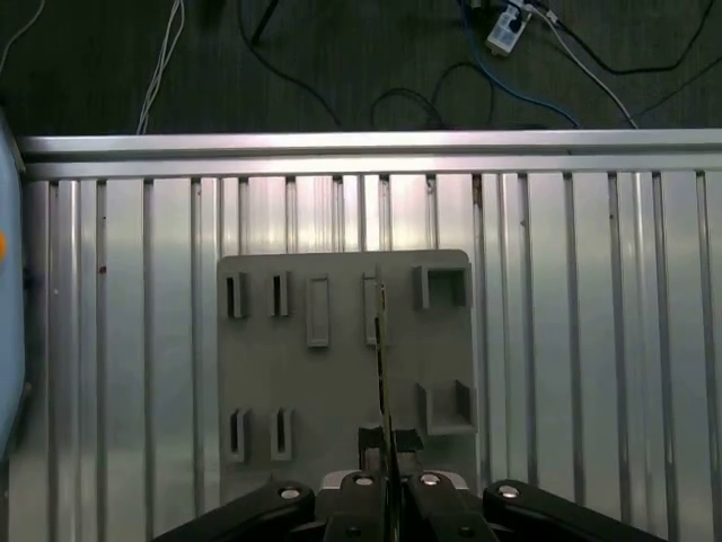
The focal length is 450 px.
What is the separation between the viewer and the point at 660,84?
126.5 cm

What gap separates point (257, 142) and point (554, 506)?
0.348 m

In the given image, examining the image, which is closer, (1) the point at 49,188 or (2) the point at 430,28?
(1) the point at 49,188

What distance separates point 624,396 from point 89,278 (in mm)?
463

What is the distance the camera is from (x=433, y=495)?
10.4 centimetres

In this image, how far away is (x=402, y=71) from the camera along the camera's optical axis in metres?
1.236

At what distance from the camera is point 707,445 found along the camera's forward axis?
0.376 m

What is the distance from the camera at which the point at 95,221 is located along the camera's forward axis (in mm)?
374

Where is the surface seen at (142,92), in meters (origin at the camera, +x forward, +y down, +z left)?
(1.219, -0.510, 0.596)

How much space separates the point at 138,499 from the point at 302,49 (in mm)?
1189

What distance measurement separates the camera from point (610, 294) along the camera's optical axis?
0.381 metres

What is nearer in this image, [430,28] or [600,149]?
[600,149]

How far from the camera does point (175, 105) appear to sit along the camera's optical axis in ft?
3.991

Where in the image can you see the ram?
(380,355)

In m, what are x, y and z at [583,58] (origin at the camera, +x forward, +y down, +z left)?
(1.261, -0.625, -0.641)

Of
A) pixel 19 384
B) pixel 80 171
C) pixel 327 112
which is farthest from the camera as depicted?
pixel 327 112

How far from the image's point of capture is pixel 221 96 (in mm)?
1219

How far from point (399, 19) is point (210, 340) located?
3.899ft
